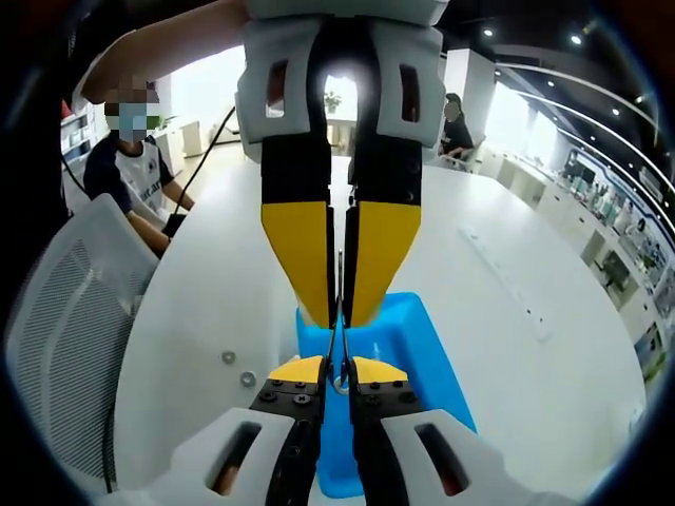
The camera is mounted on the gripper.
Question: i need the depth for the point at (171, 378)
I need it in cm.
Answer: ~15.7 cm

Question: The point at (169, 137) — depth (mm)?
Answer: ~2129 mm

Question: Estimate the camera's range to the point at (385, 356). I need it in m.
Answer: ~0.212 m

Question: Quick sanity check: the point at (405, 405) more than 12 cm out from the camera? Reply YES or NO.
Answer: NO

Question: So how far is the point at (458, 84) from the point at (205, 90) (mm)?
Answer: ~4539 mm

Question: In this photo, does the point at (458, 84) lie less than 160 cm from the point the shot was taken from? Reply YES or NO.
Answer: NO

